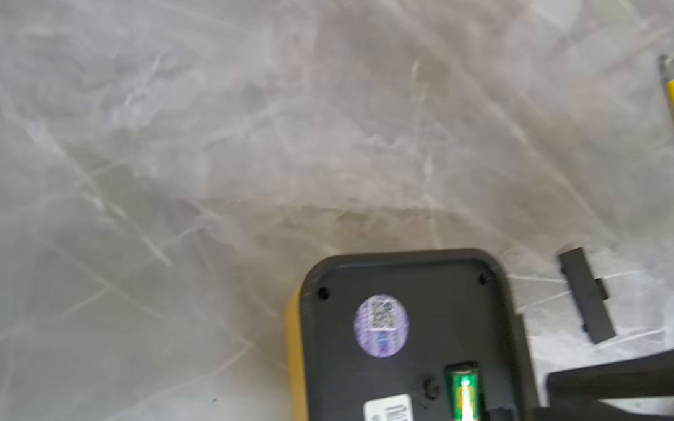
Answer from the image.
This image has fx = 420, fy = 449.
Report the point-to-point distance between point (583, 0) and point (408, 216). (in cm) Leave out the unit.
26.0
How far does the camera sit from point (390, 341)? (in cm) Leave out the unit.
16.4
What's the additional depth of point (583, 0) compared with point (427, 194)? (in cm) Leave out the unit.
10.3
